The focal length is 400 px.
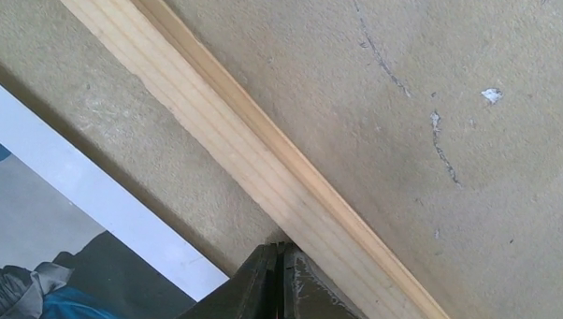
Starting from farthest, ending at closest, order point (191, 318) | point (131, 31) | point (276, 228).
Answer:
point (276, 228)
point (131, 31)
point (191, 318)

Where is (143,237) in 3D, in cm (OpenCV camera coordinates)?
(-4.9, 2.8, 14.4)

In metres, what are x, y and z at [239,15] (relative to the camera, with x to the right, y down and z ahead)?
(-0.013, -0.047, 0.134)

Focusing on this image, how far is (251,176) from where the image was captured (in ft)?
0.424

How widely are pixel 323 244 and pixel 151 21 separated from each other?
0.286 feet

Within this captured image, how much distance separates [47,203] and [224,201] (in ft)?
0.201

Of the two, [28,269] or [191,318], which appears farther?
[28,269]

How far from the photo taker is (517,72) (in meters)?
0.137

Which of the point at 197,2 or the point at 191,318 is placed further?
the point at 197,2

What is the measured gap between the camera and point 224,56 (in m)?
0.137

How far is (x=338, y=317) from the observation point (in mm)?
78

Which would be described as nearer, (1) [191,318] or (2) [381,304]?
(1) [191,318]

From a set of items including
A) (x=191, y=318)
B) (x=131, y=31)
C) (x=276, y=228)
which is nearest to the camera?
(x=191, y=318)

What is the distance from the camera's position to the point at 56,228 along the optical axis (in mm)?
144

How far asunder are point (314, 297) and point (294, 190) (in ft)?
0.148

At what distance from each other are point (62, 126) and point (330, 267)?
4.04 inches

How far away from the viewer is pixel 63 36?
0.136m

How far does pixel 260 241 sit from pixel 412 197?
5.8 centimetres

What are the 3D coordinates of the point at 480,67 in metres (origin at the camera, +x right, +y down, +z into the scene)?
(0.069, -0.032, 0.137)

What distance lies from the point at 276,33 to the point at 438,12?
0.054 meters

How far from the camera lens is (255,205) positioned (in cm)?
14.4

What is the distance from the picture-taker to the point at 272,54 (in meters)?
0.137

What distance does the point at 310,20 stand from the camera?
0.135 m
